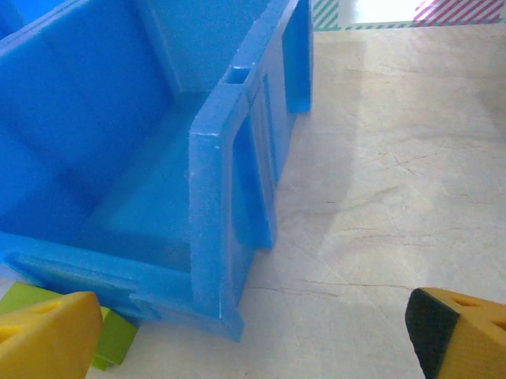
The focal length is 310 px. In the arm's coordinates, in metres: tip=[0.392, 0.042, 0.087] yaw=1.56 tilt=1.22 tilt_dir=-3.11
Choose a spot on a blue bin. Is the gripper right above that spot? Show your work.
Blue bin: pixel (148, 110)
Where the gripper would land: (274, 370)
Error right in the picture ≈ -0.099 m
Error up in the picture ≈ 0.202 m
Picture right, in the arm's axes = (cos(yaw), sin(yaw)) = (cos(1.56), sin(1.56)) = (0.011, 1.000)
Picture up, in the arm's axes = (-sin(yaw), cos(yaw)) = (-1.000, 0.011)
Move = error right × picture right + error up × picture up = -0.099 × (0.011, 1.000) + 0.202 × (-1.000, 0.011) = (-0.203, -0.097) m
Goal = tip + move = (0.392, 0.042) + (-0.203, -0.097) = (0.189, -0.055) m
Distance to move = √((-0.203)² + (-0.097)²) = 0.225 m
Lined up (within 0.02 m)? 0.225 ≥ 0.02, so no
